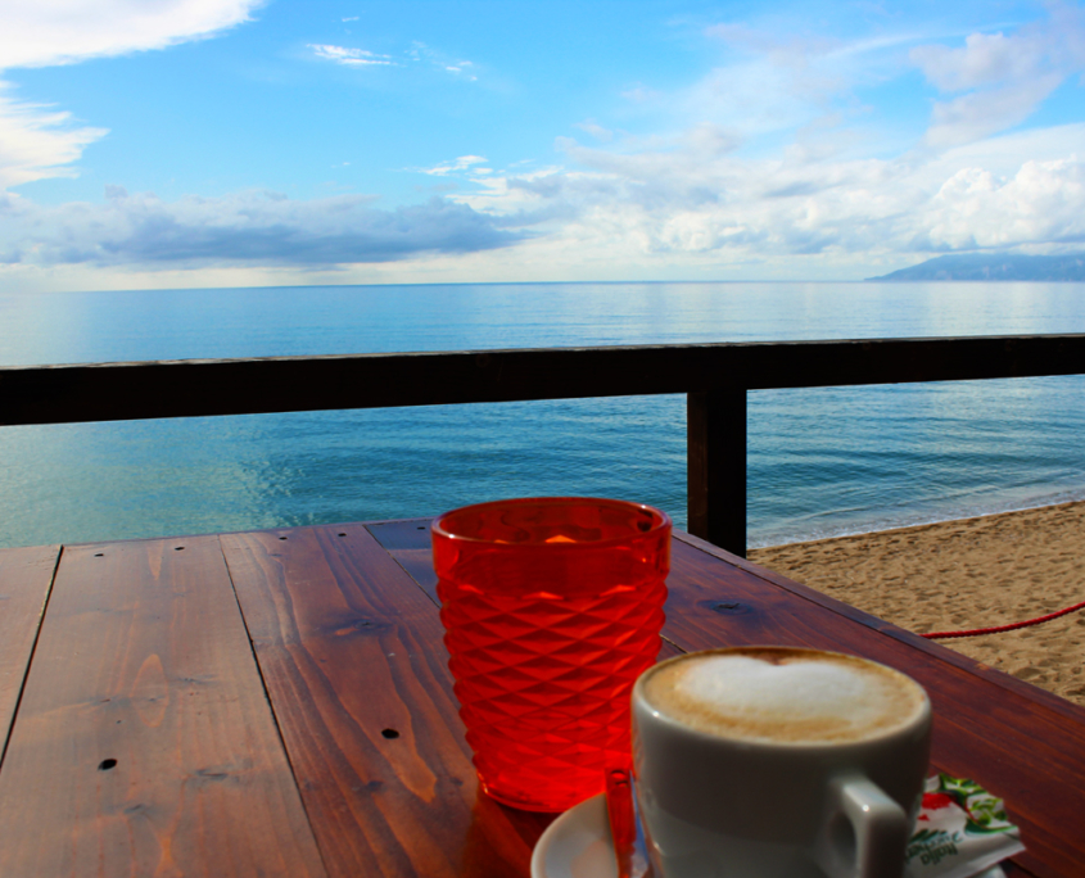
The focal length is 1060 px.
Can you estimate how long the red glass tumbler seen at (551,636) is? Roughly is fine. Approximately 11 cm.
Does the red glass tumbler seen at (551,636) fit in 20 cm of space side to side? Yes.
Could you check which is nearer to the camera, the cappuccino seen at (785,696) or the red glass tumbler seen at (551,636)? The cappuccino.
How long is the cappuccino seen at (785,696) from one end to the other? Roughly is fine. Approximately 8 cm.
